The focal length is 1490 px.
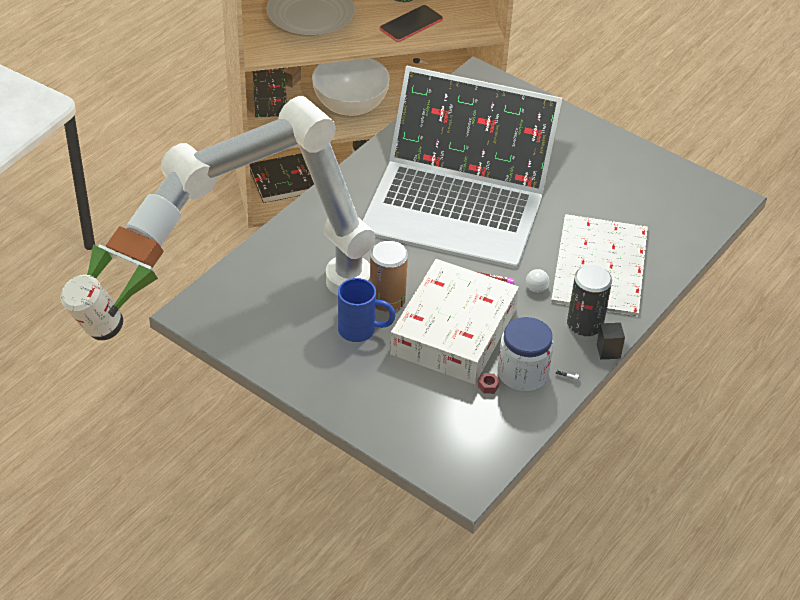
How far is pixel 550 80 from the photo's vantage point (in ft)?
14.239

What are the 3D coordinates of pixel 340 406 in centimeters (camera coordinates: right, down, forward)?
(-10.1, 18.1, 252.7)

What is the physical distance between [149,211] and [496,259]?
714mm

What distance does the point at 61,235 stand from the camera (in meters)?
3.825

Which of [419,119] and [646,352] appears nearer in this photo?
[419,119]

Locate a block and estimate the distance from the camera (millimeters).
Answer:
[610, 341], 2588 millimeters

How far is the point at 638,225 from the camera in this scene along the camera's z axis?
284.8 centimetres

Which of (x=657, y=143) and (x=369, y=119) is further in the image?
(x=657, y=143)

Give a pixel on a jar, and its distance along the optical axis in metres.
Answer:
(525, 354), 2.495 metres

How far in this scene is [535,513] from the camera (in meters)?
3.273

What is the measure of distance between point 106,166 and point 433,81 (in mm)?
1412

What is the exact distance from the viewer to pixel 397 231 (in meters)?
2.812

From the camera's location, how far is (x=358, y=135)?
3.733m

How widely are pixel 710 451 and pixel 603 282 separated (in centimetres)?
97.8

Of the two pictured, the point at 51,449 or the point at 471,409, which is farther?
the point at 51,449

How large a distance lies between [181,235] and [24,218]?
414mm

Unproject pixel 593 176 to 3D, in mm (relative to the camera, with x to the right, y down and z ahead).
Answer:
(384, -245, 2958)

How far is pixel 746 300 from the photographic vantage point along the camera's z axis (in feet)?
12.295

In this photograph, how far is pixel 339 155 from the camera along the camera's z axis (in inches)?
159.88
